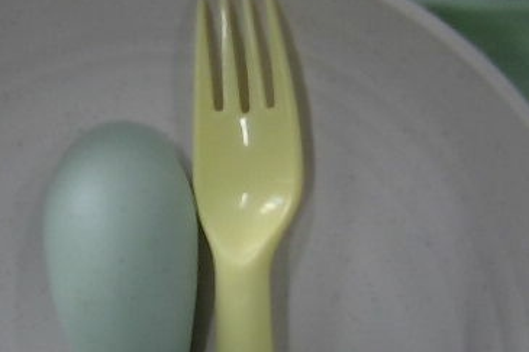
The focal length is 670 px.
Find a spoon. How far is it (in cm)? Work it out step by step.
Pixel: (119, 219)
Edge pixels: (65, 334), (190, 334)
Span in pixels = 190 - 65 = 125 px
Physical span: about 2.8 cm
Depth = focal length * physical span / span in pixels = 670 * 2.8 / 125 = 15.0 cm
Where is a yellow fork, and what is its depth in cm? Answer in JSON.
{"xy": [247, 154], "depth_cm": 15.4}
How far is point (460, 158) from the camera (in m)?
0.14
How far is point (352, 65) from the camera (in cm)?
14.6
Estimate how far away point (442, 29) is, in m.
0.13
